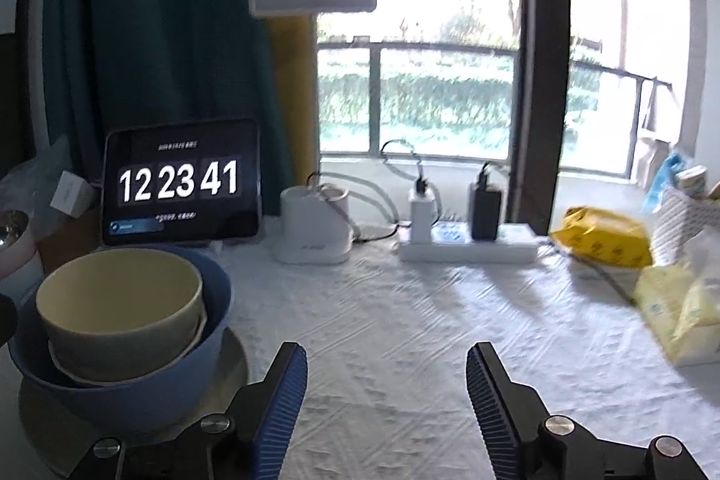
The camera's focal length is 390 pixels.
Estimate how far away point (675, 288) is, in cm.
31.7
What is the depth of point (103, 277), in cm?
22.9
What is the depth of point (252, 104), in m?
0.496
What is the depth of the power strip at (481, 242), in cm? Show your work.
Real span ≈ 18.8 cm
Endpoints: (397, 242), (539, 243)
Span in the image = sqrt((539 - 397)^2 + (243 - 242)^2) = 142 px
Distance = focal length * real span / span in the image = 390 * 18.8 / 142 = 51.6 cm
